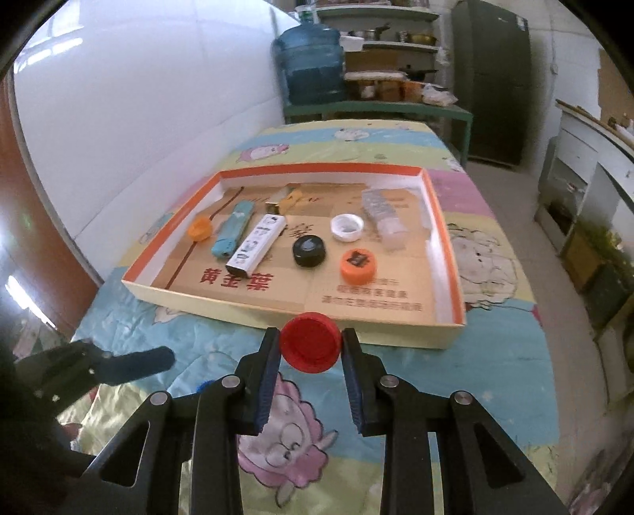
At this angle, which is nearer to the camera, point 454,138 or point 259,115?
point 259,115

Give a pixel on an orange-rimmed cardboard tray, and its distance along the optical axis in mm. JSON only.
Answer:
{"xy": [443, 237], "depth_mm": 185}

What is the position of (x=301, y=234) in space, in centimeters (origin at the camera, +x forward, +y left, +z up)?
(24.3, 1.1, 3.7)

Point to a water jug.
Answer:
[312, 63]

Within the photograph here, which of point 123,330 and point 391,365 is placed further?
point 123,330

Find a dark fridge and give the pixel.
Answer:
(491,79)

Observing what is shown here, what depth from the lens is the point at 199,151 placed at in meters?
0.435

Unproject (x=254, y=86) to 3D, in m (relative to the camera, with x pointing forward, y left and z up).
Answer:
(0.609, 0.188, 0.595)

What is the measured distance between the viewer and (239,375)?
84 mm

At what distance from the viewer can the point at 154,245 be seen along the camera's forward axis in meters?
0.235

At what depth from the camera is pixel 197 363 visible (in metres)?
0.163

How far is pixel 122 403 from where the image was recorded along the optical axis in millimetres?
137

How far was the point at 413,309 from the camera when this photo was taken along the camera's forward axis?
17.3 centimetres

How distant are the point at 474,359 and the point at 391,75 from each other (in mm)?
1084

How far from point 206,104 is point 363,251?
1.665 ft

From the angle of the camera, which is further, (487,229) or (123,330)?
(487,229)

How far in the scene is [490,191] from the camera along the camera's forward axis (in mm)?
1220

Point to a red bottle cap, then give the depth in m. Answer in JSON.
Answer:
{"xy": [310, 341], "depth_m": 0.116}

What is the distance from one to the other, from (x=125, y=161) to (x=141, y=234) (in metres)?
0.122

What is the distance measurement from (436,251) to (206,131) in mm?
515

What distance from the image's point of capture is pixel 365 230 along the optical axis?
237 millimetres
